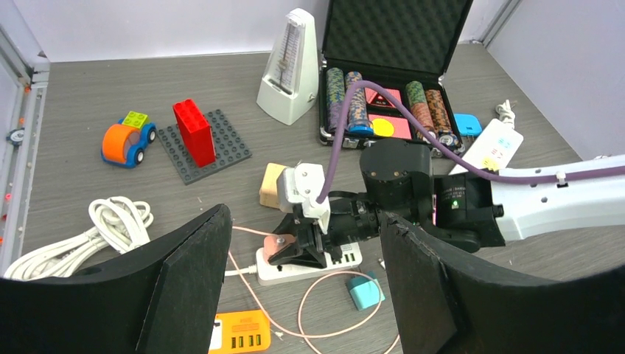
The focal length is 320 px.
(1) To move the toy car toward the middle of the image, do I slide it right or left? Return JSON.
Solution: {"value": "right"}
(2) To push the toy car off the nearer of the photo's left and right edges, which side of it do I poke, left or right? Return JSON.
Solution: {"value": "right"}
